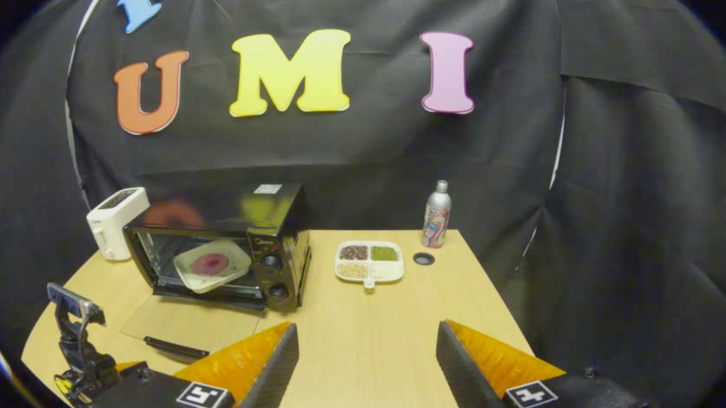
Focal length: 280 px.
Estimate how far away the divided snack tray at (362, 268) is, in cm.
63.3
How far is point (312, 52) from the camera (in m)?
0.663
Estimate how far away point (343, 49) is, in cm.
66.3
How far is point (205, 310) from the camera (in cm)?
47.1
